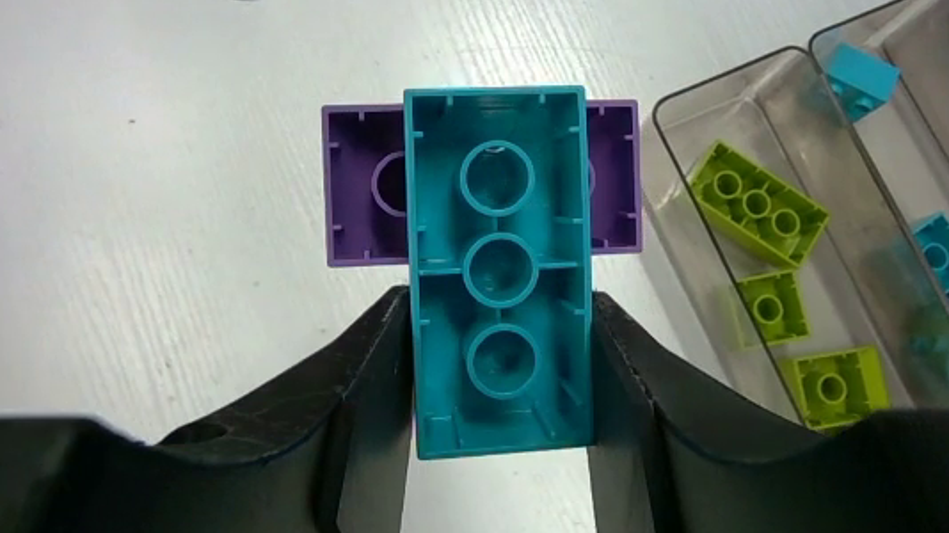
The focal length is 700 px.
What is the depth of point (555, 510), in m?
0.316
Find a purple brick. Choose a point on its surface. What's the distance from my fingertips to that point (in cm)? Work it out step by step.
Where the fingertips would meet: pixel (498, 305), depth ≈ 14.9 cm
Purple brick: pixel (365, 160), depth ≈ 13.7 cm
Ahead = object depth - fingertip depth = 13.7 - 14.9 = -1.2 cm
Right of the fingertips ≈ -2.6 cm
Down from the fingertips ≈ -3.0 cm
Distance = sqrt(ahead^2 + right^2 + down^2) = sqrt((-1.2)^2 + (-2.6)^2 + (-3.0)^2) = 4.1 cm
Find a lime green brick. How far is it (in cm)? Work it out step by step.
Location: (750, 205)
Opposite edges: (697, 172), (813, 245)
Span in pixels = sqrt((813 - 697)^2 + (245 - 172)^2) = 137 px
Real span ≈ 6.3 cm
Distance from the camera = focal length * real span / span in pixels = 700 * 6.3 / 137 = 32.2 cm
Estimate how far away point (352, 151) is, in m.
0.137
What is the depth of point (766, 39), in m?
0.369
